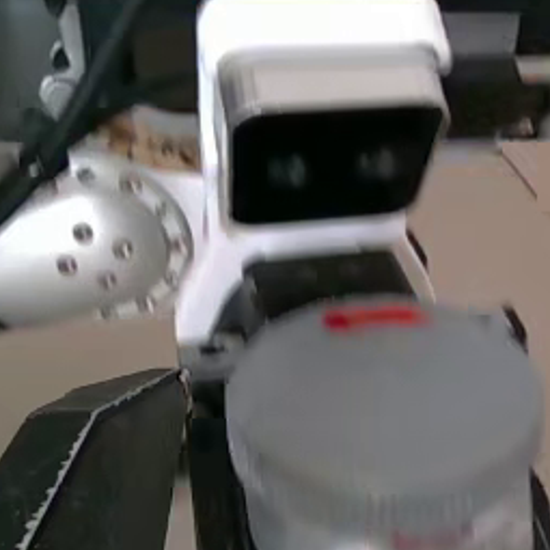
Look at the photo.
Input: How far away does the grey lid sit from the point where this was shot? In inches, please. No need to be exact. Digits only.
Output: 5
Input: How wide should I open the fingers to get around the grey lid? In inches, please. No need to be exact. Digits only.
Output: 2
